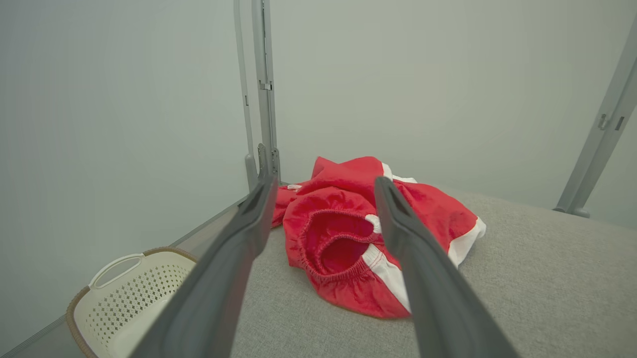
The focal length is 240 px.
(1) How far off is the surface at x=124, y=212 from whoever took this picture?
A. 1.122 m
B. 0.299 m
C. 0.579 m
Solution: C
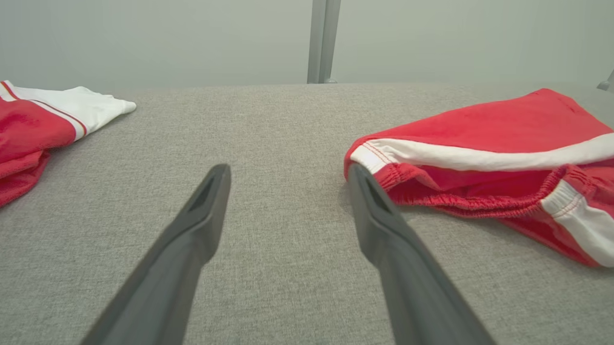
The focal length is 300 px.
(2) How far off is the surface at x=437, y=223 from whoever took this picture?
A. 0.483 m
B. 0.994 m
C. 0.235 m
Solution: C
